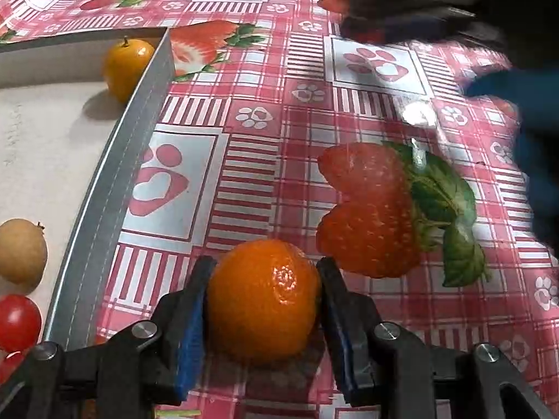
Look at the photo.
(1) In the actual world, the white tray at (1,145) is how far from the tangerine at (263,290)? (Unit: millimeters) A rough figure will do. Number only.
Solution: 185
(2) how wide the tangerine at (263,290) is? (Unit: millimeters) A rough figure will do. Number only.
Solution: 34
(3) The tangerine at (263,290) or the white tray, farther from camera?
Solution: white tray
